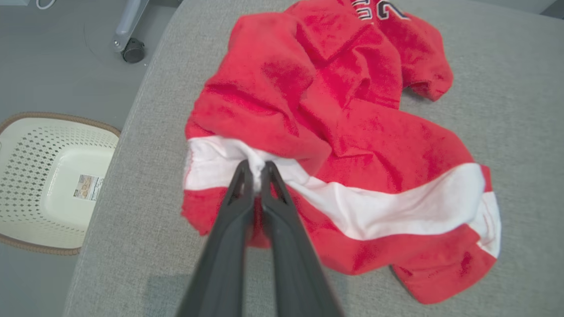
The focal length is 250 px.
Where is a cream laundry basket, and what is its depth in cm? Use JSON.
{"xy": [40, 183], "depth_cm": 55.4}
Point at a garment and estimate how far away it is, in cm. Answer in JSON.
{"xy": [332, 123], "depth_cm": 15.4}
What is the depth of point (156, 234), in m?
0.19
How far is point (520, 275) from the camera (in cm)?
16.0
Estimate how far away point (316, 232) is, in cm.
13.3
